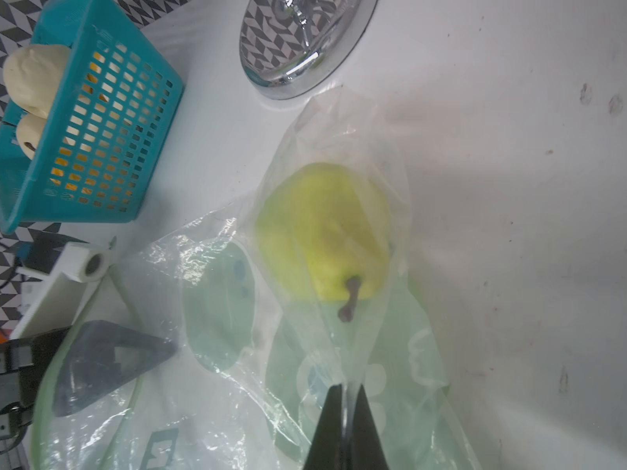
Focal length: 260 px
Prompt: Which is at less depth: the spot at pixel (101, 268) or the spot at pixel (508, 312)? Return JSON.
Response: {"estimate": "spot at pixel (508, 312)"}

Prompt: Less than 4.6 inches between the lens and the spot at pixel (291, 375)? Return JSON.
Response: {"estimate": false}

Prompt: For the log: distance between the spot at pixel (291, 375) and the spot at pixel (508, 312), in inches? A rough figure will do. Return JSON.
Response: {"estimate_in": 5}

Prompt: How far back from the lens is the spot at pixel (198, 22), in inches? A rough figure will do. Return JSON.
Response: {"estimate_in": 15}

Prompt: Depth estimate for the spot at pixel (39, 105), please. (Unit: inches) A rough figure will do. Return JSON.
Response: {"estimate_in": 13}

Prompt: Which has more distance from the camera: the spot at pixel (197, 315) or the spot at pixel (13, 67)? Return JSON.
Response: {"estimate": "spot at pixel (13, 67)"}

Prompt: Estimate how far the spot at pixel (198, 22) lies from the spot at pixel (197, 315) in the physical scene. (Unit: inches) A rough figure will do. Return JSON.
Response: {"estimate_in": 15}

